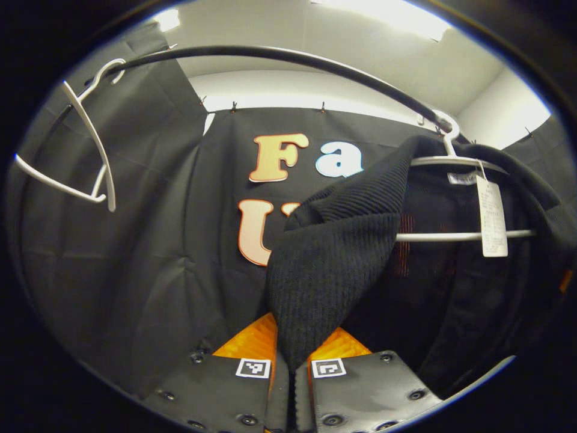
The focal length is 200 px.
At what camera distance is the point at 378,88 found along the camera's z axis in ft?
0.489

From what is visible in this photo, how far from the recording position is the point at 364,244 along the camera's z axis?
12.4cm

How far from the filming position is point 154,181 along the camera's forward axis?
2.037ft

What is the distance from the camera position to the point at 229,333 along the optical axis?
768 mm

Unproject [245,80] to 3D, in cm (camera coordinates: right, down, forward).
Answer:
(-38.9, -136.7, 127.0)

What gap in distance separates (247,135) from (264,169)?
25.9 centimetres

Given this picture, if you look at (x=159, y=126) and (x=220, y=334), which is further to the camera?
(x=220, y=334)

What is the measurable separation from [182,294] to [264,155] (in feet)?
2.734

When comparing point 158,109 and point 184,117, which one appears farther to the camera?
point 184,117

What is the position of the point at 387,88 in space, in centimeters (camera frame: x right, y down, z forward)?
(11.0, -16.4, 14.6)

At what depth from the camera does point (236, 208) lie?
2.702 ft

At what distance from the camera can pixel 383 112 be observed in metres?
1.001

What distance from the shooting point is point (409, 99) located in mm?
151

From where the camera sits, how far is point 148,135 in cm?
53.9

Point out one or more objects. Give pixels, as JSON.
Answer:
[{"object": "black garment", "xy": [329, 264]}, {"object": "hanger", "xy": [442, 237]}, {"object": "clothes rail", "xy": [295, 58]}]

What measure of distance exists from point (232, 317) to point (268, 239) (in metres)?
0.462

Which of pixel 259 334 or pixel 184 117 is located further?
pixel 184 117

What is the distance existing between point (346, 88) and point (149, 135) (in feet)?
4.789
